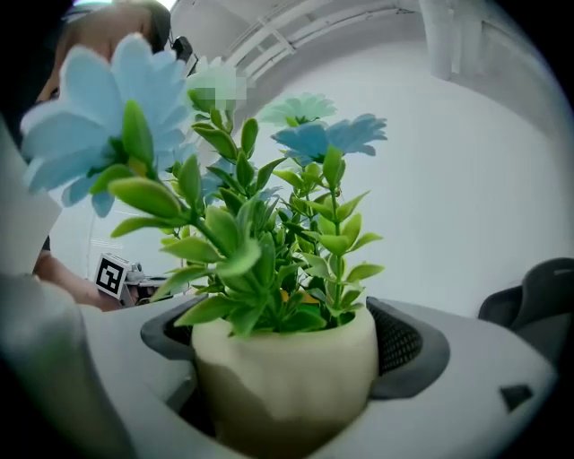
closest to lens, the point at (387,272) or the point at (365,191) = The point at (387,272).
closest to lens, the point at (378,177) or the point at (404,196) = The point at (404,196).
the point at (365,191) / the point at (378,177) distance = 0.073 metres.
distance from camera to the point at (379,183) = 0.439 metres.
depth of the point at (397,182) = 0.398 metres.
